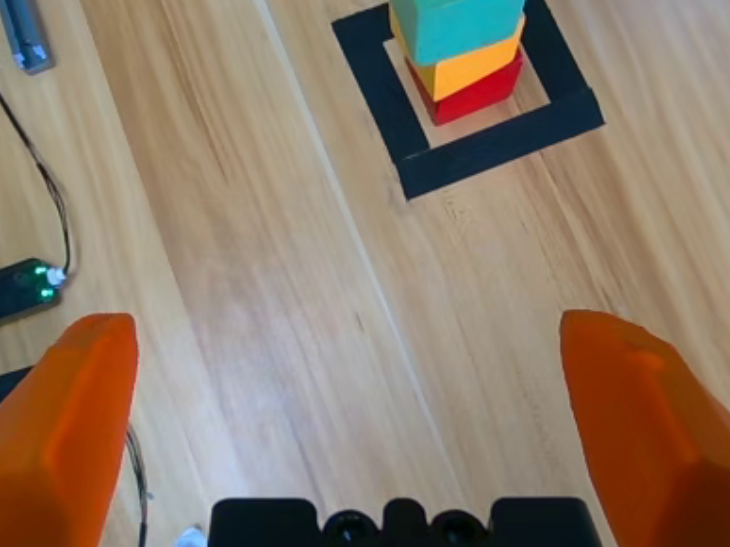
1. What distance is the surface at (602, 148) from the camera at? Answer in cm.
Around 36.3 centimetres
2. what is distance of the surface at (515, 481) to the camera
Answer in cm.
Around 33.6 centimetres
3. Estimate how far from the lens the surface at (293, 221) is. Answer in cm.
Around 36.2 centimetres
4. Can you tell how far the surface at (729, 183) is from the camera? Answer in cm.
Around 35.7 centimetres
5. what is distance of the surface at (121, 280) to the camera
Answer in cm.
Around 36.0 centimetres
